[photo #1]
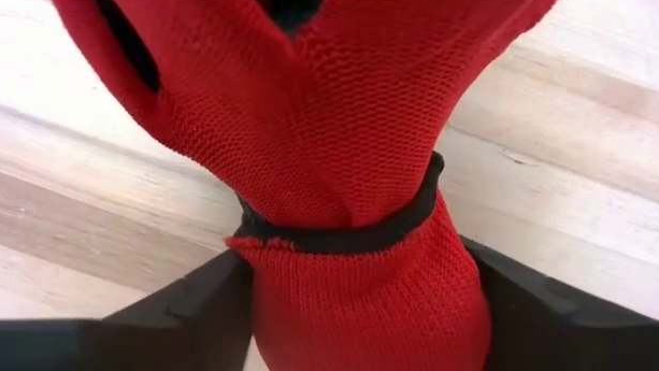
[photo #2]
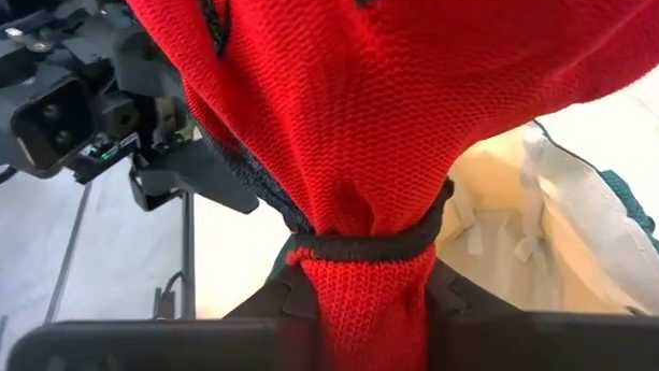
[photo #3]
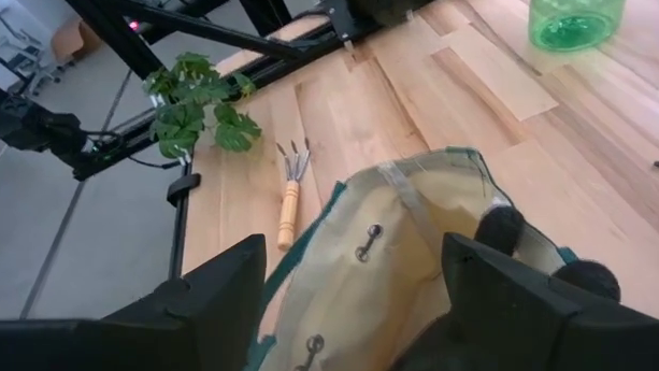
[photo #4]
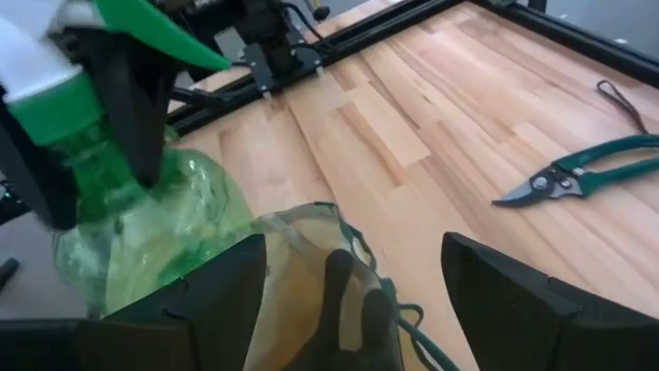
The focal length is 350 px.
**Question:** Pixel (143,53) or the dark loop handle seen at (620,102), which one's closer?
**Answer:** pixel (143,53)

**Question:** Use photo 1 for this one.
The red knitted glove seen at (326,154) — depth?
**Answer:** 2.7 inches

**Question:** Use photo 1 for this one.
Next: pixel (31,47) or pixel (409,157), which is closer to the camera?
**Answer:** pixel (409,157)

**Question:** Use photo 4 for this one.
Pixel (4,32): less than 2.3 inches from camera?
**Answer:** no

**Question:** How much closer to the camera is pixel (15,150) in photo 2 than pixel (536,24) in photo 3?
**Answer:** 9.5 inches

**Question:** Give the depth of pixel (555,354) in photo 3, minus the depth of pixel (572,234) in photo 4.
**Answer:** -10.4 inches

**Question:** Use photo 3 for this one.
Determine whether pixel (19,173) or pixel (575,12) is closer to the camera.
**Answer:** pixel (575,12)

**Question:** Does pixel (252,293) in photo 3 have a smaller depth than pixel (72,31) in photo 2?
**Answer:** yes

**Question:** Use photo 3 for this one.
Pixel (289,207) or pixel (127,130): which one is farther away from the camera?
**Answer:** pixel (127,130)

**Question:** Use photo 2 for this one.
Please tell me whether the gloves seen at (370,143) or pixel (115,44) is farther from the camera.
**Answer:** pixel (115,44)

